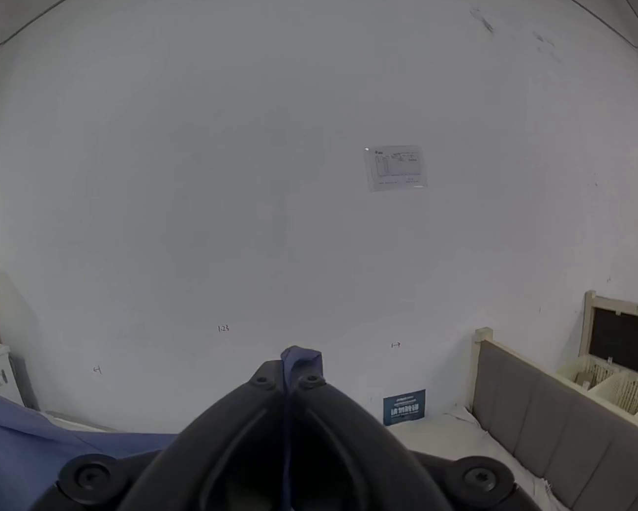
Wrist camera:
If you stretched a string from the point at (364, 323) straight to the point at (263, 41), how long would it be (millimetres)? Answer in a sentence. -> The direct distance between the point at (364, 323) and the point at (263, 41) works out to 1170 millimeters.
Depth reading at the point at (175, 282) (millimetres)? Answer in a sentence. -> From where the picture was taken, the point at (175, 282) is about 915 millimeters away.
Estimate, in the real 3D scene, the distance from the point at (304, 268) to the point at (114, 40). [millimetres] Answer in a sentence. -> Going straight from the point at (304, 268) to the point at (114, 40) covers 1471 millimeters.
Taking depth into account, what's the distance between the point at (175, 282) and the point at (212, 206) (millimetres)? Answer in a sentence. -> A straight line from the point at (175, 282) to the point at (212, 206) would be 308 millimeters long.
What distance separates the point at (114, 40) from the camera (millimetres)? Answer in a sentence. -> From the viewpoint of this photo, the point at (114, 40) is 845 millimeters away.
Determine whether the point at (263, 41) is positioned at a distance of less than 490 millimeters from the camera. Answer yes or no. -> No
